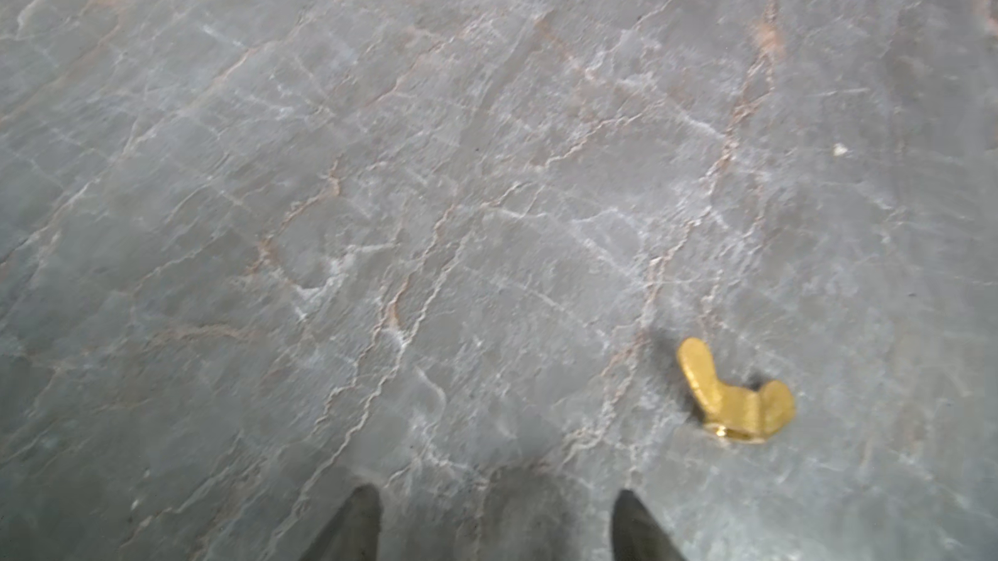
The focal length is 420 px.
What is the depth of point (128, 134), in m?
0.146
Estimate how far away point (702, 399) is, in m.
0.116
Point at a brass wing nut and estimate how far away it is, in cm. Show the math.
Location: (743, 414)
Endpoints: (685, 375), (782, 426)
Span in the image = √((782 − 685)² + (426 − 375)²) = 110 px
Real span ≈ 2.9 cm
Depth = focal length × real span / span in the image = 420 × 2.9 / 110 = 11.1 cm
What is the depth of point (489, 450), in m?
0.113
